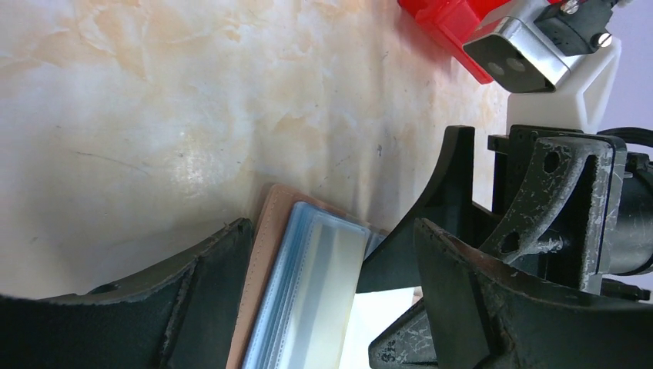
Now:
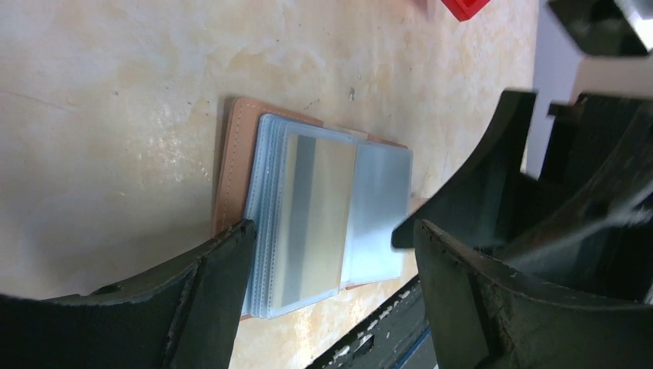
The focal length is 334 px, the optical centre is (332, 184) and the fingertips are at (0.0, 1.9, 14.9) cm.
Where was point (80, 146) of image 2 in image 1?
[149, 200]
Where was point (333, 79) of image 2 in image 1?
[362, 138]
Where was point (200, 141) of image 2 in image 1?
[243, 196]
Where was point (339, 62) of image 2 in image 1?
[369, 122]
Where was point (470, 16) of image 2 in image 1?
[490, 80]
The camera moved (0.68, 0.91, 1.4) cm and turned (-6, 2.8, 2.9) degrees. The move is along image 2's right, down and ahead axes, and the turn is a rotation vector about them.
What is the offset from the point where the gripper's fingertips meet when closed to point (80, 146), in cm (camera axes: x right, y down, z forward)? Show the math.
Same point in image 1: (149, 200)
Lens distortion: small
Without the rotation = (149, 200) rotated by (6, -2.8, -2.9) degrees = (128, 175)
Parallax in x = 128 − 80 = 48 px
Pixels from centre = 128 − 332 = -204 px
Depth = (focal length × move right − pixels from centre × move ahead) ÷ parallax = (334 × 0.68 − (-204) × 1.4) ÷ 48 = (227.12 − (-285.6)) ÷ 48 = 512.72 ÷ 48 = 10.7 cm
Right of the camera = (x − centre x) × depth ÷ focal length = (80 − 332) × 10.7 ÷ 334 = -8.1 cm
Down from the camera = (y − centre y) × depth ÷ focal length = (146 − 184) × 10.7 ÷ 334 = -1.2 cm
Offset = (right, down, depth) − fingertips = (-8.1, -1.2, 10.7) − (0.0, 1.9, 14.9) = (-8.1, -3.1, -4.2) cm
Between the fingers? no
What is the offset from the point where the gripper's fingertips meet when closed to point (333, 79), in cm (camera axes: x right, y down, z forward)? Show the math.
Same point in image 1: (362, 138)
Lens distortion: small
Without the rotation = (362, 138) rotated by (6, -2.8, -2.9) degrees = (343, 101)
Parallax in y = 101 − 79 = 22 px
Pixels from centre = 101 − 184 = -83 px
Depth = (focal length × move down − pixels from centre × move ahead) ÷ parallax = (334 × 0.91 − (-83) × 1.4) ÷ 22 = (303.94 − (-116.2)) ÷ 22 = 420.14 ÷ 22 = 19.1 cm
Right of the camera = (x − centre x) × depth ÷ focal length = (333 − 332) × 19.1 ÷ 334 = 0.1 cm
Down from the camera = (y − centre y) × depth ÷ focal length = (79 − 184) × 19.1 ÷ 334 = -6.0 cm
Offset = (right, down, depth) − fingertips = (0.1, -6.0, 19.1) − (0.0, 1.9, 14.9) = (0.1, -7.9, 4.2) cm
Between the fingers? no
